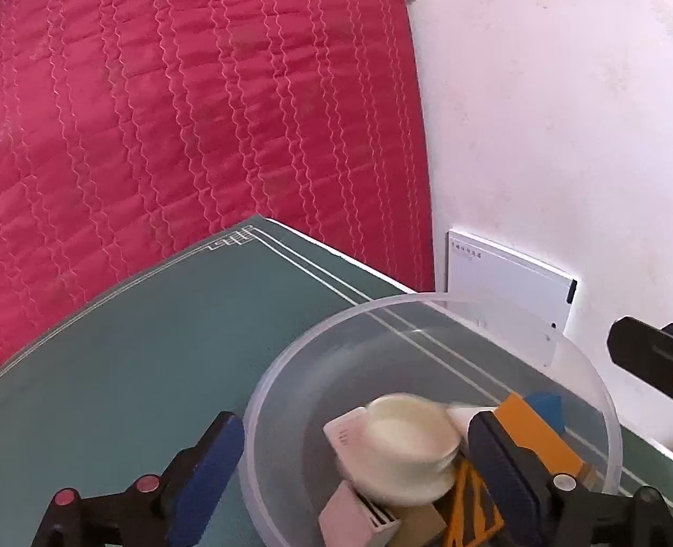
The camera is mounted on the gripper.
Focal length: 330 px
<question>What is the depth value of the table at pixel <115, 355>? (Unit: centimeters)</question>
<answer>Estimated at 31.7 cm.</answer>
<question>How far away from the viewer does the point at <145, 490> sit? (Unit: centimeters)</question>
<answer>I'd say 5.7 cm.</answer>
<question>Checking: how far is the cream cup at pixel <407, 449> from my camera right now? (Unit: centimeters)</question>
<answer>I'd estimate 13.1 cm.</answer>
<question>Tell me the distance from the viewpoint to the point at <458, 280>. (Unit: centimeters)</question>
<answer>Roughly 96.5 cm from the viewpoint.</answer>
